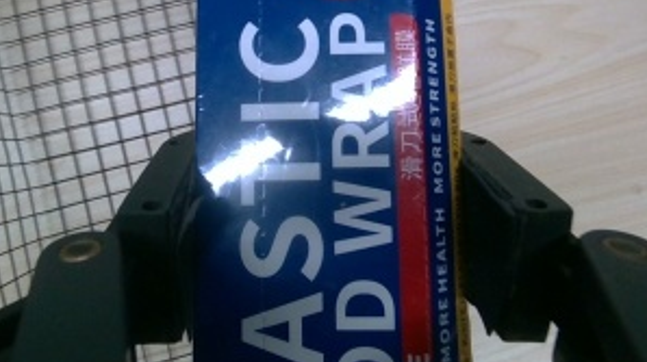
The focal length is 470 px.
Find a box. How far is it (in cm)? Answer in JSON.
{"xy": [322, 200], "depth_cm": 7.1}
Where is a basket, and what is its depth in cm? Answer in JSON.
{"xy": [37, 92], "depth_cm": 24.8}
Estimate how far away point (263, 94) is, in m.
0.074
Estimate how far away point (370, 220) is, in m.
0.071
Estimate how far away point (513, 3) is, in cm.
26.4
